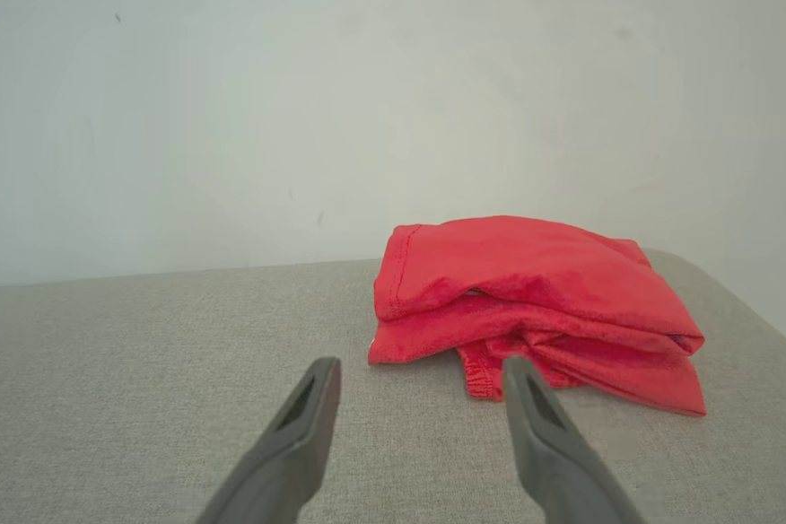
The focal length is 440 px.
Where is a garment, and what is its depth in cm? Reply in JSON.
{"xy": [535, 297], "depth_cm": 27.0}
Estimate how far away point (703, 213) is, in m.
0.61
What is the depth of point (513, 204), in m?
0.59
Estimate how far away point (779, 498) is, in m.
0.23
